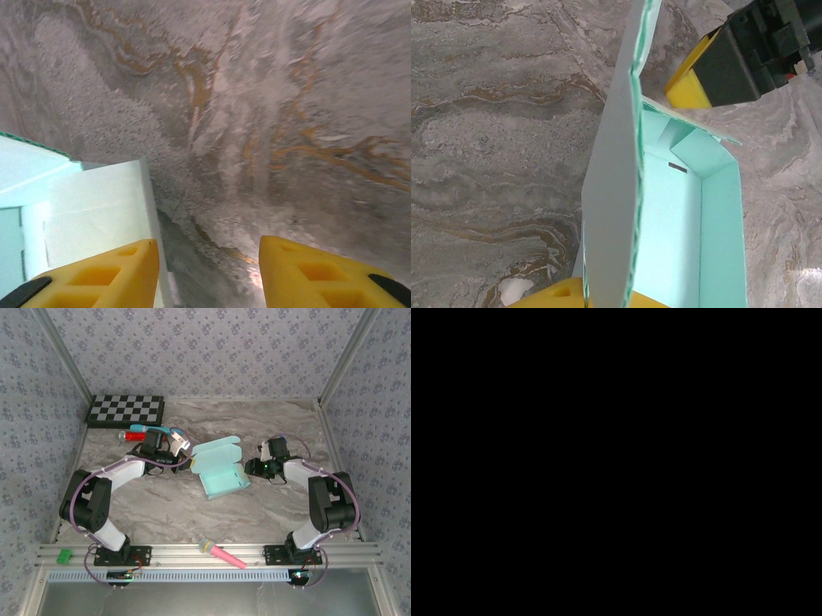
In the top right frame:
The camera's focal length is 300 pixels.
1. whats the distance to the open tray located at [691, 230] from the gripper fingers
17.6 centimeters
